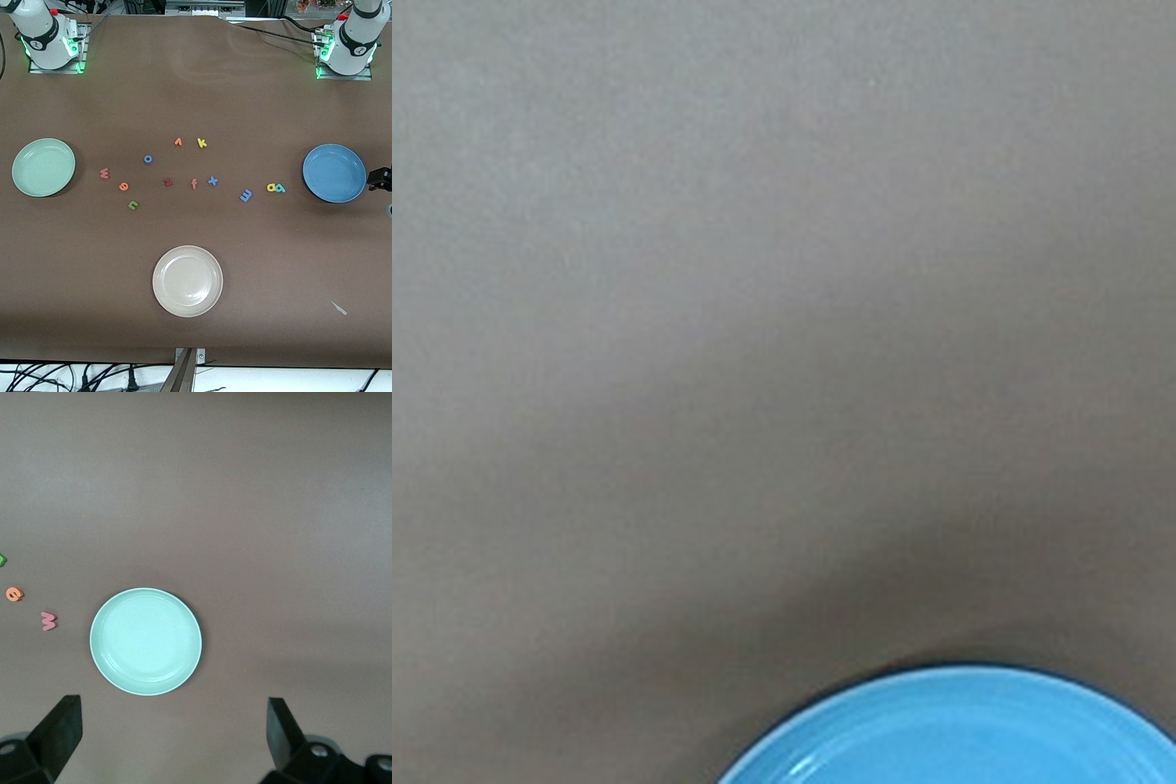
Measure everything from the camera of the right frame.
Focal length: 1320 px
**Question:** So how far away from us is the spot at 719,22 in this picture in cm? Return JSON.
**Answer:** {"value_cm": 39.9}

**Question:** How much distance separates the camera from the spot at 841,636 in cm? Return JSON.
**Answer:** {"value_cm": 42.6}

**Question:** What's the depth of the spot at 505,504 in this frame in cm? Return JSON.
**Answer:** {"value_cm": 41.6}

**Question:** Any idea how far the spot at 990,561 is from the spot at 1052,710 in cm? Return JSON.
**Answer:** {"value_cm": 5.3}

